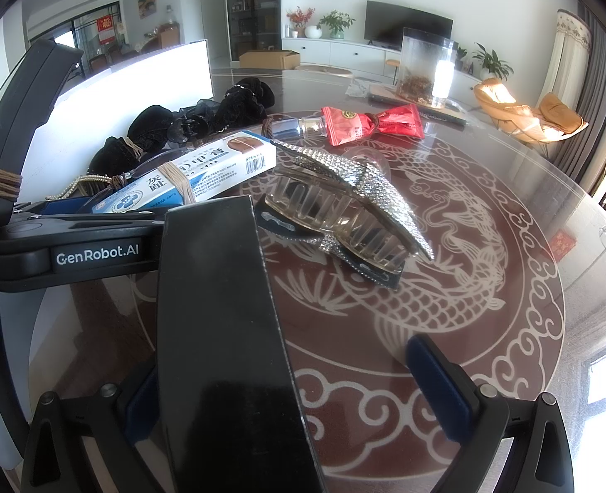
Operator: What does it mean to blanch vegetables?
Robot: Boil them briefly, then cool them in ice water.
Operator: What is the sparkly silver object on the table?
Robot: It is a hair claw clip covered in sparkly stones.
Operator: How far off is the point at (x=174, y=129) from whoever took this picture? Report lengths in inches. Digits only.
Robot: 8.7
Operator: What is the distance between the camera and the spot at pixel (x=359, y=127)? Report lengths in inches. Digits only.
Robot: 9.0
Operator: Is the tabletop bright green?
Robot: No, it's dark brownish-red.
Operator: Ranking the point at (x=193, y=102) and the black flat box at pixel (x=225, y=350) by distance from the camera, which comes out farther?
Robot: point at (x=193, y=102)
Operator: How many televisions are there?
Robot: There is one television.
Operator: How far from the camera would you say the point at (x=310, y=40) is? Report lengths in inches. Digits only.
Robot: 83.4
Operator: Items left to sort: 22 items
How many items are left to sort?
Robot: 22 items
